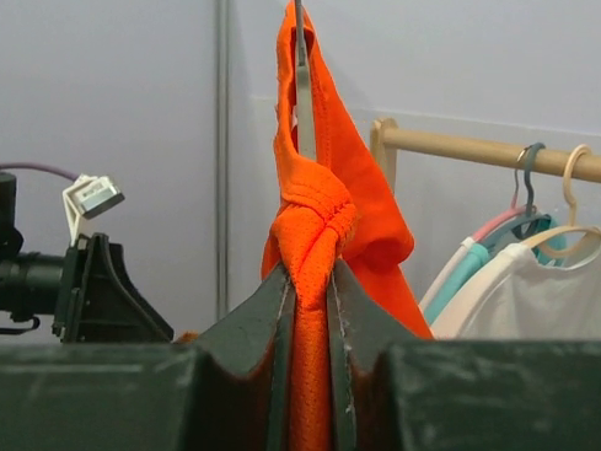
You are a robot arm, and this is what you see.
Q1. Range to the spot at pixel (559, 90) (millimetres)? Answer in a sentence.
A1. Relative to the camera, the spot at pixel (559, 90) sits at a depth of 706 mm.

Q2. What depth would a depth sensor at the camera report for the spot at pixel (252, 252) (millimetres)? Answer in a sentence.
A2. In camera coordinates, the spot at pixel (252, 252) has a depth of 1195 mm.

Q3. Compared to the spot at pixel (443, 188), how much farther from the lens is the spot at pixel (189, 320) (millimetres)? Answer in a sentence.
A3. From the viewpoint, the spot at pixel (189, 320) is farther than the spot at pixel (443, 188) by approximately 368 mm.

Q4. distance the spot at pixel (189, 320) and the spot at pixel (252, 252)
Give it in millimetres. Answer in a sentence.
A4. The 3D distance between the spot at pixel (189, 320) and the spot at pixel (252, 252) comes to 234 mm.

Q5. Which of the spot at pixel (227, 267) and the spot at pixel (600, 254) is at the greater distance from the camera? Answer in a sentence.
A5. Between the spot at pixel (227, 267) and the spot at pixel (600, 254), the object deeper in the scene is the spot at pixel (227, 267).

Q6. the spot at pixel (225, 166) further than 900 mm from cam
A6. yes

